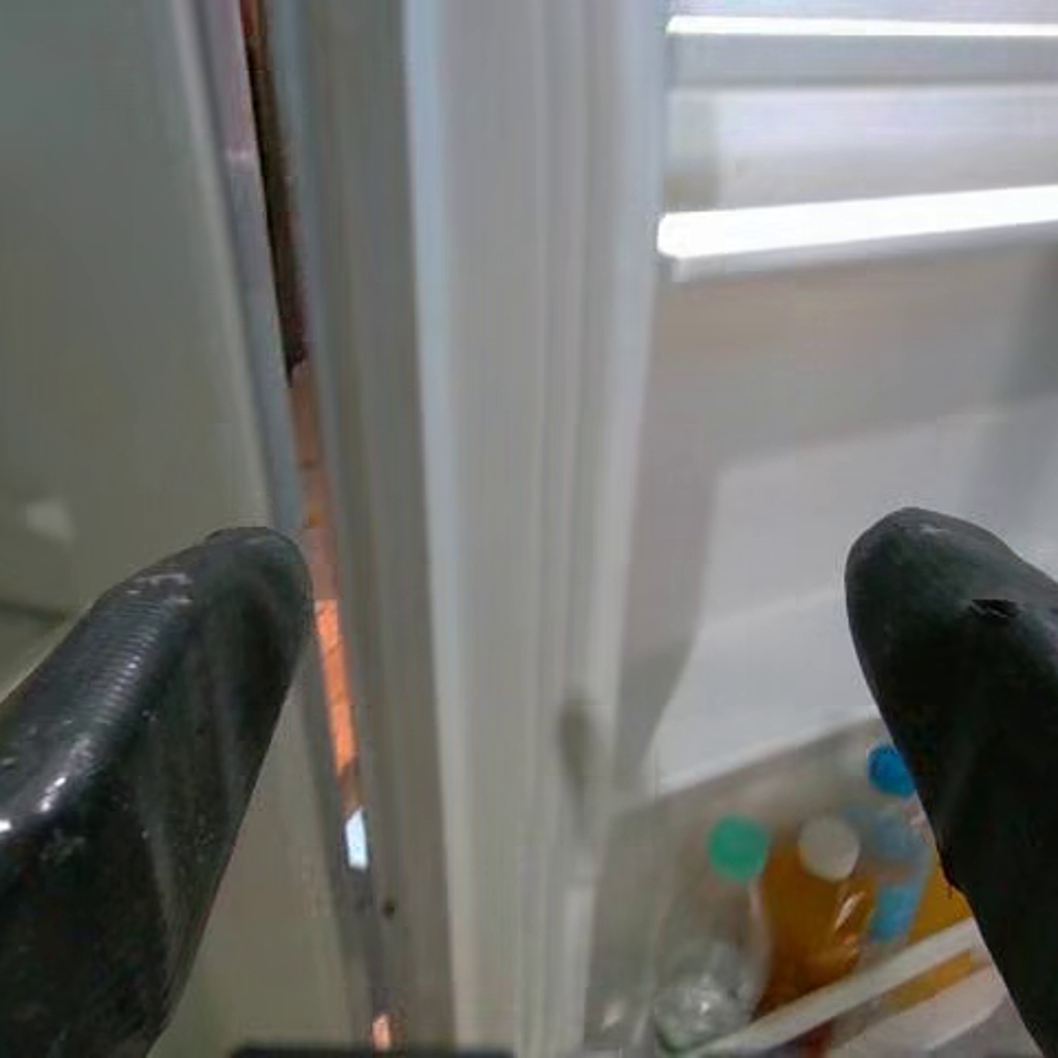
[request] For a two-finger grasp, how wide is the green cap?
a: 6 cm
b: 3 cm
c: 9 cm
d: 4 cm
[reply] b
